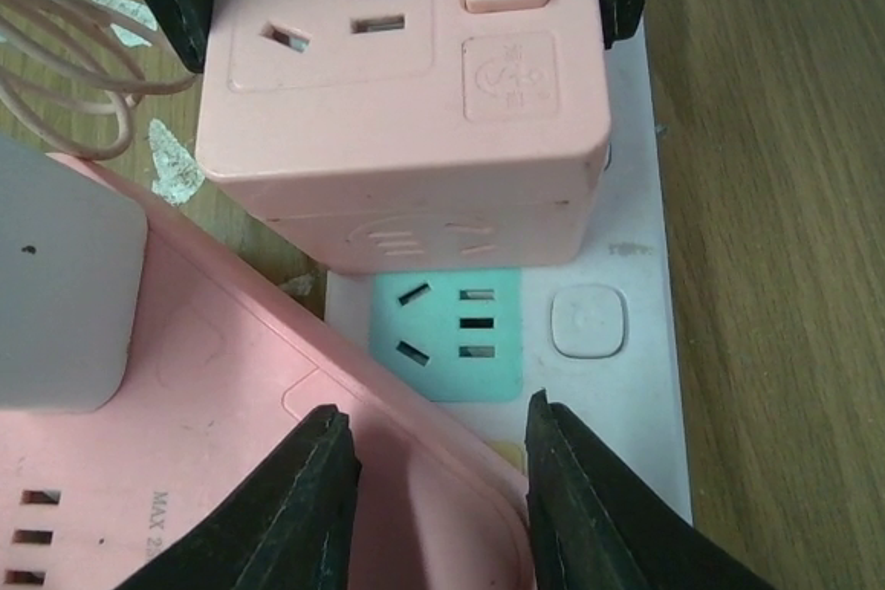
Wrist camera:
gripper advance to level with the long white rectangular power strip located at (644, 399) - 0.023 m
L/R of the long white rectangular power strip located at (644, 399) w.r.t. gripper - Right
